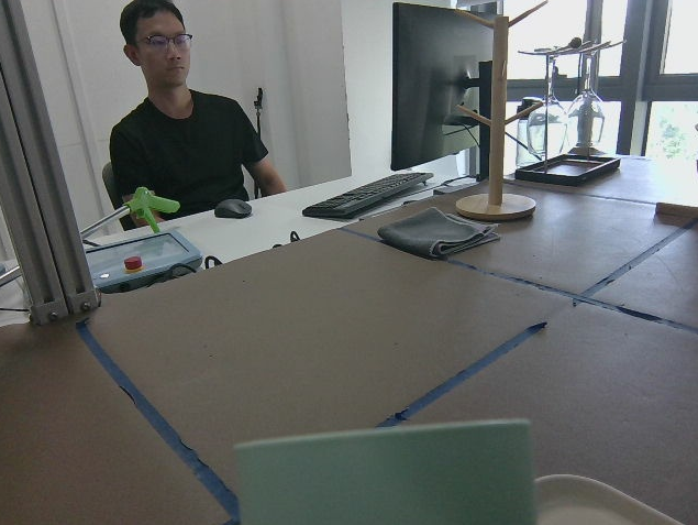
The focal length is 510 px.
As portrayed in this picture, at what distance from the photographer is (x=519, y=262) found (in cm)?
62.8

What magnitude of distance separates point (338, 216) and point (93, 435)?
3.008 ft

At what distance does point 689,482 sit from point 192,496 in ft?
0.963

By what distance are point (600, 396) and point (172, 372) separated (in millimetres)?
348

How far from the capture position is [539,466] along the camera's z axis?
0.314 metres

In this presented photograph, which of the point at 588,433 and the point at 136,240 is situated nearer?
the point at 588,433

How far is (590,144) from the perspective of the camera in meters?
1.104

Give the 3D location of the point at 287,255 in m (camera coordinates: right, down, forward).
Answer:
(-0.086, -0.009, 0.718)

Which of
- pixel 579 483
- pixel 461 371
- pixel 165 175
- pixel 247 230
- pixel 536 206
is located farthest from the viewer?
pixel 165 175

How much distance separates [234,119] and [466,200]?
1.150 m

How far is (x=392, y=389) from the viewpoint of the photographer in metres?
0.402

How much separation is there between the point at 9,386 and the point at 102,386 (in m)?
0.088

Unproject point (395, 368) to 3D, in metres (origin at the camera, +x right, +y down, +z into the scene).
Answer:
(0.039, 0.089, 0.430)

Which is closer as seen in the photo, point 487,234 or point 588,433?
point 588,433

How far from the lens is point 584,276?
0.575 meters

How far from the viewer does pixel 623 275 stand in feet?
1.870

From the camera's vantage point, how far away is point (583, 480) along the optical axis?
289 mm

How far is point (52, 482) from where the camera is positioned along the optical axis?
33.1 cm

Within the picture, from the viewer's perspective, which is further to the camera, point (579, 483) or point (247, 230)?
point (247, 230)

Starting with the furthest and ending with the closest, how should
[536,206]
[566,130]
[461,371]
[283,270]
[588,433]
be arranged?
[566,130], [536,206], [283,270], [461,371], [588,433]

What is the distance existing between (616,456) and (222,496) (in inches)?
9.61

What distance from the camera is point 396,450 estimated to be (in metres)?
0.174

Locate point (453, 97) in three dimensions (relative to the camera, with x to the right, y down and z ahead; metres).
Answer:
(0.237, -0.374, 1.161)
